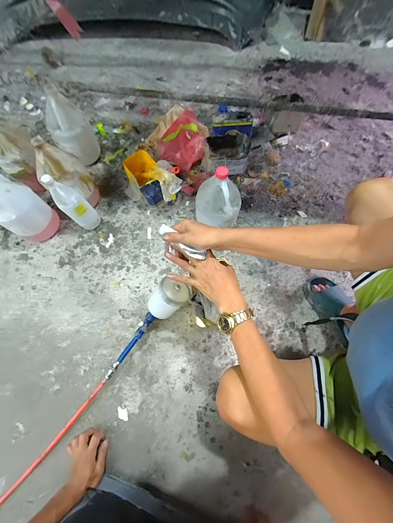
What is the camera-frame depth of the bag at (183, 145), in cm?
97.5
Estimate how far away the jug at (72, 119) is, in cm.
88.6
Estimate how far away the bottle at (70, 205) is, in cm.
79.5
